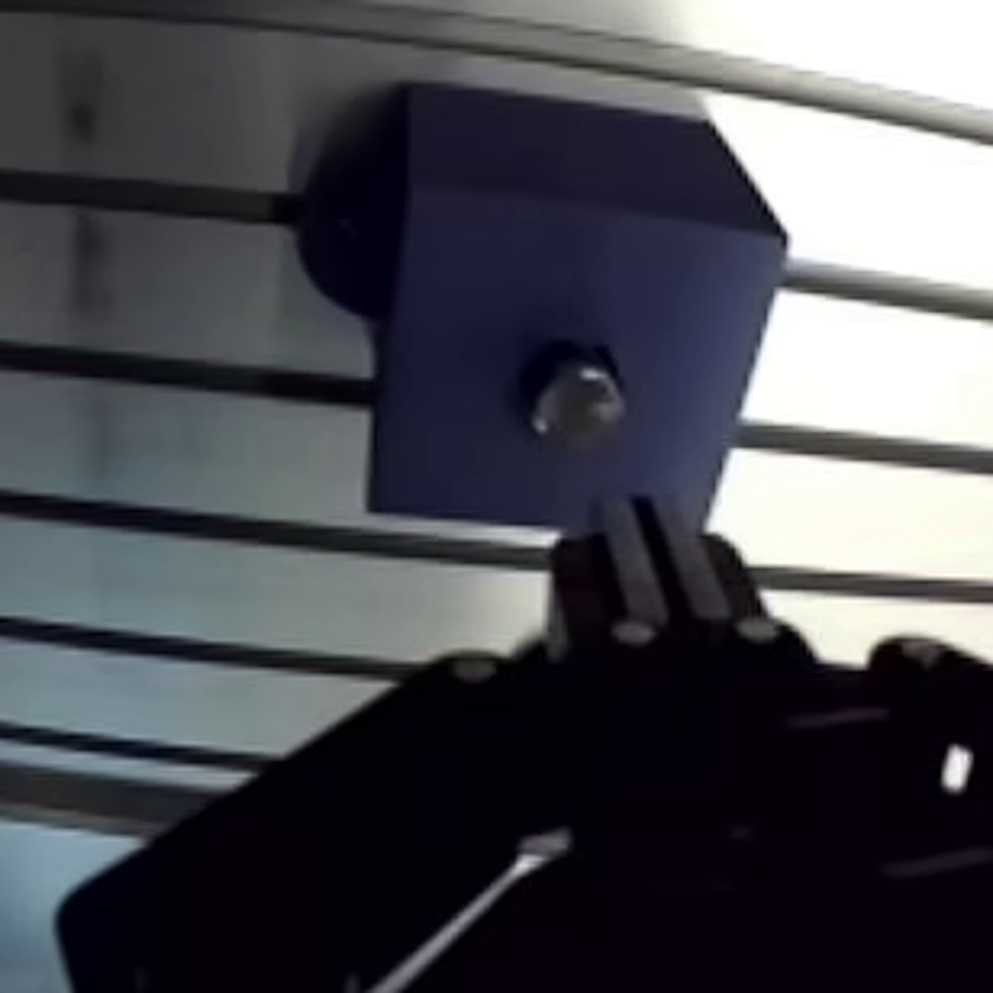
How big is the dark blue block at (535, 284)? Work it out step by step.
Real size ~ 9.6 cm
Endpoints: (516, 523), (550, 98)
Apparent size = sqrt((550 - 516)**2 + (523 - 98)**2) = 426 px
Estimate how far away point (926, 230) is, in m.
0.303
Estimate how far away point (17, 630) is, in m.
0.380
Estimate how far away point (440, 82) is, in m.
0.283
